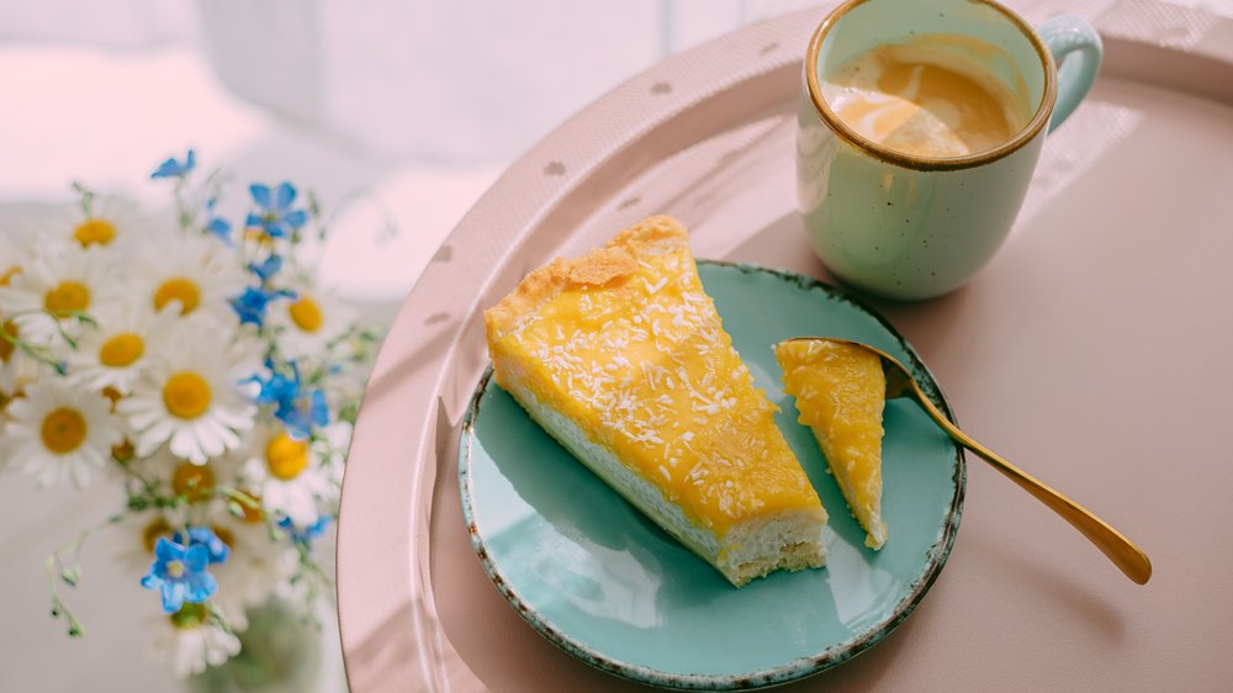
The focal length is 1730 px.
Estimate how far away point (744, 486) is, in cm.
56.1
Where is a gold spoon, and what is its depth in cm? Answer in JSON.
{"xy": [1016, 475], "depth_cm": 57.9}
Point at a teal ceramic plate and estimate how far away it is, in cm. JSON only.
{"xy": [670, 585], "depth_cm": 56.8}
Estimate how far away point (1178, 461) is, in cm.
60.3
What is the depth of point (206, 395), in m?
0.580
